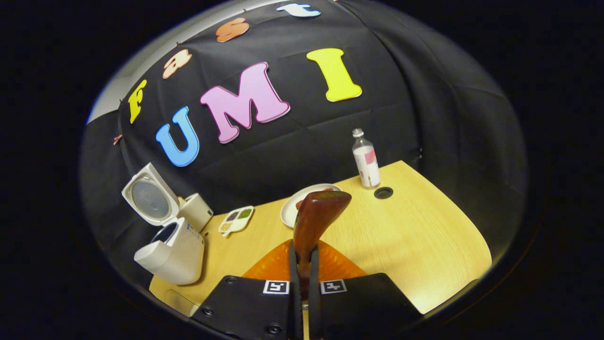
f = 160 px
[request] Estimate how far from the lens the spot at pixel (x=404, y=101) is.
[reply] About 50 cm.
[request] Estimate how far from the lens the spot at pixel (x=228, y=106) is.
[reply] About 55 cm.
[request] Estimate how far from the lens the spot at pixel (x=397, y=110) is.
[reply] About 53 cm.
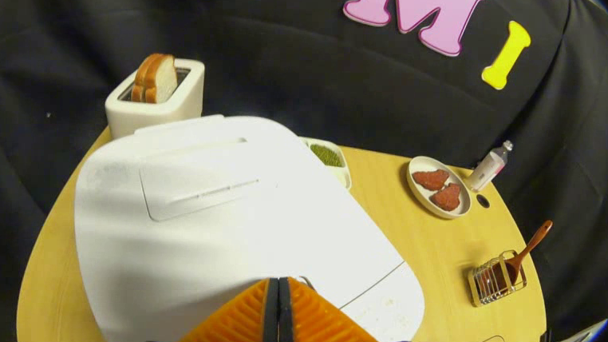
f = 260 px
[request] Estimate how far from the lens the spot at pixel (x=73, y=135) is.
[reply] About 48 cm.
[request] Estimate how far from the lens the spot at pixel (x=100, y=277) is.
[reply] About 11 cm.
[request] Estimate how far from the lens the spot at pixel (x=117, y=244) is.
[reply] About 13 cm.
